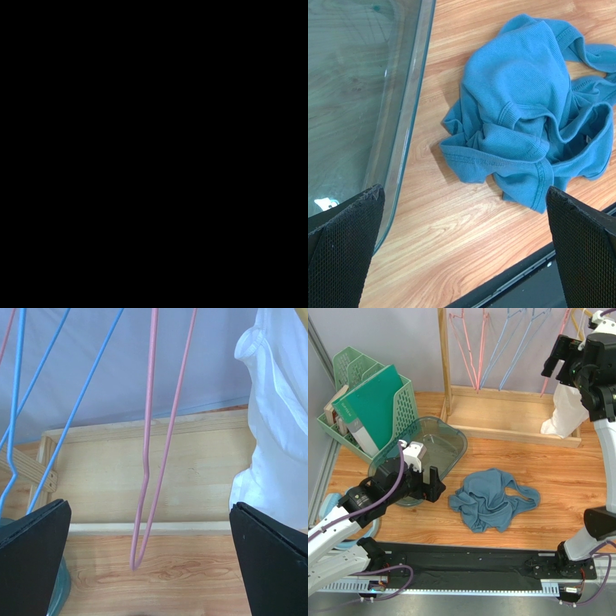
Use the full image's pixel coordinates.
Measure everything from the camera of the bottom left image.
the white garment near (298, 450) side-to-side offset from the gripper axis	right: 6 in
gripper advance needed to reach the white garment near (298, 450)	5 in
